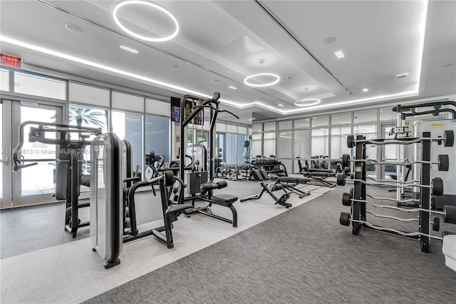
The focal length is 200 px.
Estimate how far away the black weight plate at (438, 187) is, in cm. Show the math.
Edge pixels: (437, 177), (437, 195)
Physical size ≈ 22.9 cm
Apparent size = 195 − 177 = 18 px
Depth = focal length × physical size ÷ apparent size = 200 × 22.9 ÷ 18 = 254.4 cm
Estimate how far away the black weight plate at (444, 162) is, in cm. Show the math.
Edge pixels: (443, 154), (443, 171)
Physical size ≈ 21.7 cm
Apparent size = 171 − 154 = 17 px
Depth = focal length × physical size ÷ apparent size = 200 × 21.7 ÷ 17 = 255.3 cm
